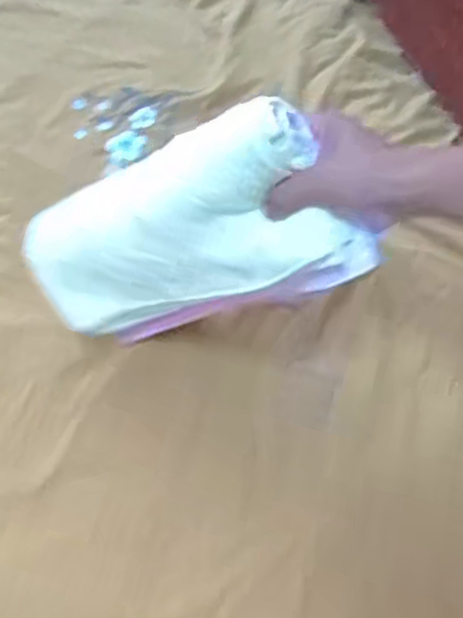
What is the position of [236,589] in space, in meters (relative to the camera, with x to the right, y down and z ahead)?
(0.004, 0.271, 0.772)

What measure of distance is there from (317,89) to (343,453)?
0.451 meters

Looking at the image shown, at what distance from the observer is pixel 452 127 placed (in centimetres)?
97.5

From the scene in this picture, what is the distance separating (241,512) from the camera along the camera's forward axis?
2.602 ft

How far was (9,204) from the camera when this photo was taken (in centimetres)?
90.1

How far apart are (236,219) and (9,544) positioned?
0.420 m

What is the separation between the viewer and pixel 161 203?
0.621 metres

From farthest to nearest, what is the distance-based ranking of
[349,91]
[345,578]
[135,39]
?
[135,39]
[349,91]
[345,578]

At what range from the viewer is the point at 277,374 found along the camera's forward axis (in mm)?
818

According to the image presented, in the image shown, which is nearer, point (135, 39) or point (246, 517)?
point (246, 517)

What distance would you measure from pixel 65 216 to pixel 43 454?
254mm

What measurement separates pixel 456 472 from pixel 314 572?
0.584 feet

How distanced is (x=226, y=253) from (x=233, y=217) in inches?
1.33

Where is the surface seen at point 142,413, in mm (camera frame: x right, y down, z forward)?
(-94, 106, 800)

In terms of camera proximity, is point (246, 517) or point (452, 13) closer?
point (246, 517)

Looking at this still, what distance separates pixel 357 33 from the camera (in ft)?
3.184

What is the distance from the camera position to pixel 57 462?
0.794 metres

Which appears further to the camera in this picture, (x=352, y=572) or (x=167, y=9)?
(x=167, y=9)

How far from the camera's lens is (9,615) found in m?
0.761

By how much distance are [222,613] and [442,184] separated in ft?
1.542

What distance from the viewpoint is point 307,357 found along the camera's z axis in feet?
2.702

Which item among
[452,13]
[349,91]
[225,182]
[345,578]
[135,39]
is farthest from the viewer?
[452,13]

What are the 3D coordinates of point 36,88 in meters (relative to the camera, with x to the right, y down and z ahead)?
(-0.265, -0.300, 0.990)
